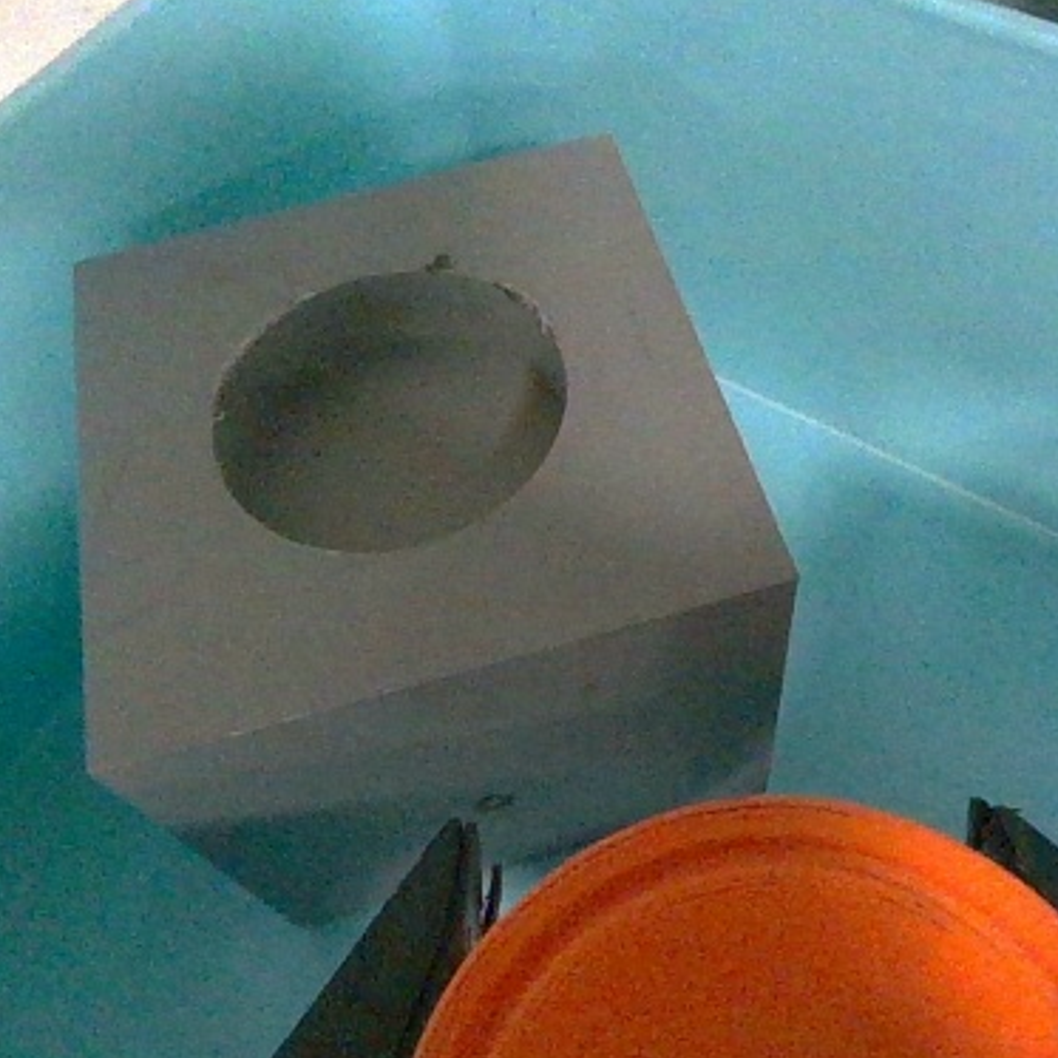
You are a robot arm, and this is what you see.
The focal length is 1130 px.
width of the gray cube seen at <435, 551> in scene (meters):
0.090
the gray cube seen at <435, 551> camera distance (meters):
0.150
